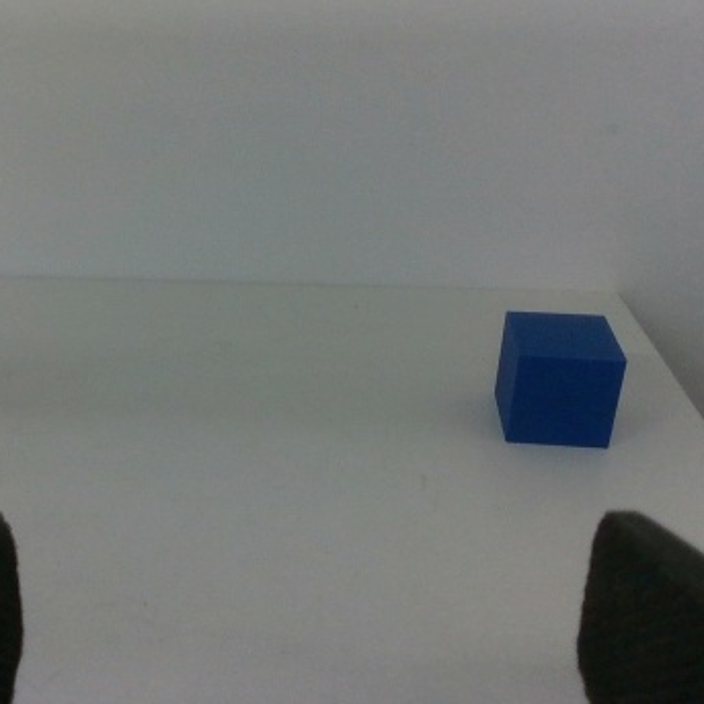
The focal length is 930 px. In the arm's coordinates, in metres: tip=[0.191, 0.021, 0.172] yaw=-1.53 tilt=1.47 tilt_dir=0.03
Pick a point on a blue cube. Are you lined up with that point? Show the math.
Blue cube: at (561, 378)
Where the gripper would land, going straight down: below the picture
Gap right in the picture ≈ 0.149 m
Gap up in the picture ≈ 0.306 m
Picture right, in the arm's axes = (cos(yaw), sin(yaw)) = (cos(-1.53), sin(-1.53)) = (0.041, -0.999)
Picture up, in the arm's axes = (-sin(yaw), cos(yaw)) = (0.999, 0.041)
Move = gap right × picture right + gap up × picture up = 0.149 × (0.041, -0.999) + 0.306 × (0.999, 0.041) = (0.312, -0.136) m
Target = tip + move = (0.191, 0.021) + (0.312, -0.136) = (0.503, -0.115) m
Length of the move = √(0.312² + (-0.136)²) = 0.340 m
Lined up (within 0.02 m)? 0.340 ≥ 0.02, so no
